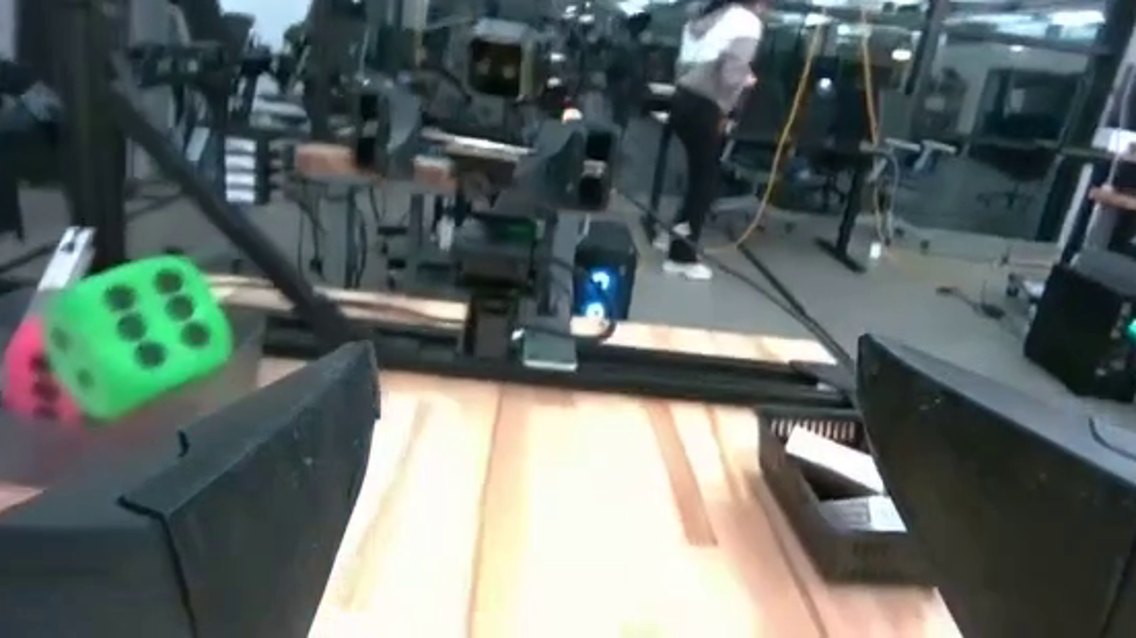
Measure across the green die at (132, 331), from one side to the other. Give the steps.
Actual span ~ 8.0 cm
Opposite edges: (104, 272), (163, 394)
Apparent span = sqrt((163 - 104)**2 + (394 - 272)**2) = 136 px
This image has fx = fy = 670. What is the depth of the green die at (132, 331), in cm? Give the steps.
Distance from the camera = focal length * actual span / apparent span = 670 * 8.0 / 136 = 39.4 cm
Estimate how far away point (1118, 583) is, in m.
0.062
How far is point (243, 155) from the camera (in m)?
1.663
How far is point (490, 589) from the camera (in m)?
0.398
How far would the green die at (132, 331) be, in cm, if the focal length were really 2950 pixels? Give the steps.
Distance from the camera = focal length * actual span / apparent span = 2950 * 8.0 / 136 = 173.5 cm
